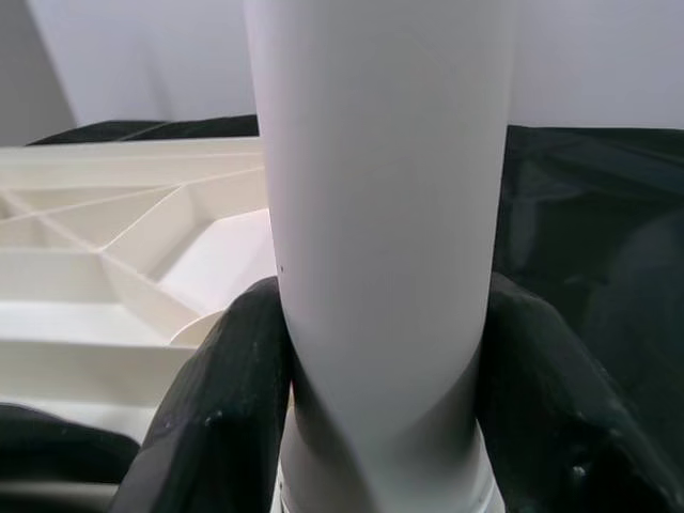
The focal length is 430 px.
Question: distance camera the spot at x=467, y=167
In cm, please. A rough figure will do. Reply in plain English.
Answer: The depth of the spot at x=467, y=167 is 6 cm.

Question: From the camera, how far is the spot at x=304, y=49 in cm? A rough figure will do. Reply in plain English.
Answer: Along the camera's viewing axis, the spot at x=304, y=49 is 5 cm out.

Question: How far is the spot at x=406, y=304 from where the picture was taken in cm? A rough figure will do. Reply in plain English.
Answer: The spot at x=406, y=304 is at a depth of 6 cm.

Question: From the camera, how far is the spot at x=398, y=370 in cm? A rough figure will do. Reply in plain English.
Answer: The scene depth at the spot at x=398, y=370 is 6 cm.

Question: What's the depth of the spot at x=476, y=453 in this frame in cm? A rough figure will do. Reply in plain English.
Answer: Measured from the camera, the spot at x=476, y=453 is 8 cm away.

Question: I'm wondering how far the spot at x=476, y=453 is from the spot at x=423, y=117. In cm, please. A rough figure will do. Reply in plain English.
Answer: The spot at x=423, y=117 and the spot at x=476, y=453 sit about 6 cm from each other.

